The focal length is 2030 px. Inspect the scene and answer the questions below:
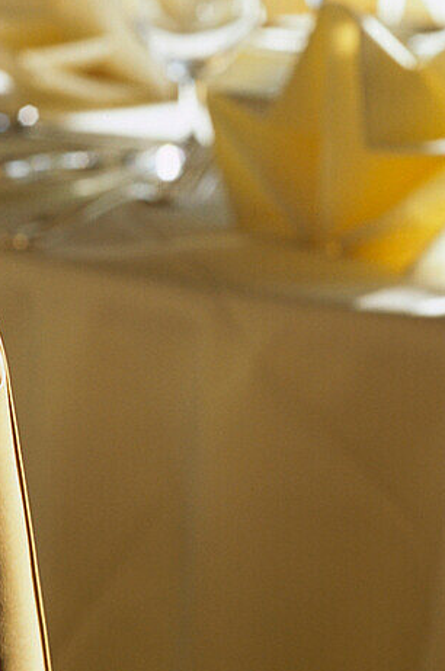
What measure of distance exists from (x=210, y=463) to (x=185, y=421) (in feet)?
0.10

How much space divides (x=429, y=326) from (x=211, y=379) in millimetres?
151

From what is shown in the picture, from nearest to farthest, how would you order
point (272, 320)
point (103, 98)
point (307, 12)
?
point (272, 320)
point (103, 98)
point (307, 12)

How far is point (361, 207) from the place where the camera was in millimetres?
1236

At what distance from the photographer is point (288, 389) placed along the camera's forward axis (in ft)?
3.86

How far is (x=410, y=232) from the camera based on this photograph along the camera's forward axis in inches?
48.0

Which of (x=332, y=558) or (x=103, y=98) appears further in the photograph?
(x=103, y=98)

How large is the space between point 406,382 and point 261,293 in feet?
0.34

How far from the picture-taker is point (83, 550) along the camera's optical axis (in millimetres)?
1288

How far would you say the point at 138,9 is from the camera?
145cm

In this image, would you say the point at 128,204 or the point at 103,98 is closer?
the point at 128,204

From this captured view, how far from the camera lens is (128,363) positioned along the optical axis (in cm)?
125

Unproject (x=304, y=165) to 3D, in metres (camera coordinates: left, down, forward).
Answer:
(-0.05, -0.11, 1.27)

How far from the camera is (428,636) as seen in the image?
1166 mm

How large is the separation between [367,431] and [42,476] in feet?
0.82

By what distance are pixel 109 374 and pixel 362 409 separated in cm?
18

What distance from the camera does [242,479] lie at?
121cm

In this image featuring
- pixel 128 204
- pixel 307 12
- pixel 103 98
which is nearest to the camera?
pixel 128 204

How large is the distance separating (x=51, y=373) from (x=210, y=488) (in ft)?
0.43

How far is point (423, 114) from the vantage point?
1291 mm

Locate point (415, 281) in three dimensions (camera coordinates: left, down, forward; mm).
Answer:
(-114, -32, 1201)

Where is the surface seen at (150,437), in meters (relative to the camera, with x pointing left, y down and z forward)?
(0.04, 0.06, 1.26)

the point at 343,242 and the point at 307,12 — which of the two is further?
the point at 307,12
